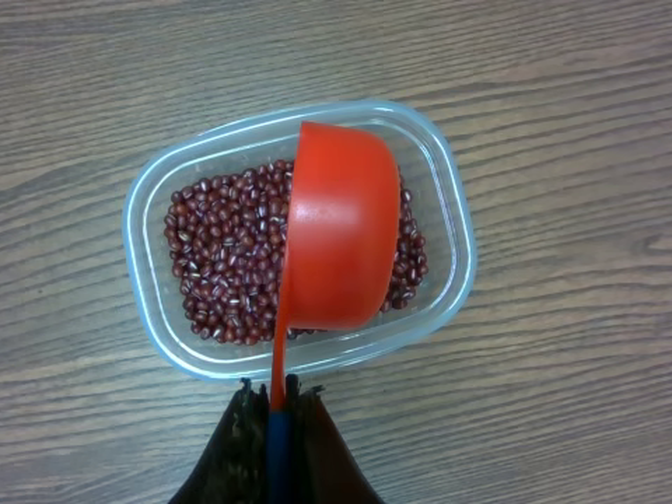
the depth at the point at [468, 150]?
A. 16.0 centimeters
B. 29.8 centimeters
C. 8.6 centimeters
B
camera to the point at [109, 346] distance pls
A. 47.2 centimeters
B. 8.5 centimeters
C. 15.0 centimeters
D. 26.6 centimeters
D
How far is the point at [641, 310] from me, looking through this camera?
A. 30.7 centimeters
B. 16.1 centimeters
A
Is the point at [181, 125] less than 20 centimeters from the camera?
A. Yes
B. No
B
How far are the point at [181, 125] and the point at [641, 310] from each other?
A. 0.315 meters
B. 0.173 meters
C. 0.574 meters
A
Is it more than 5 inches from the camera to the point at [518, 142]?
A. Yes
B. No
A
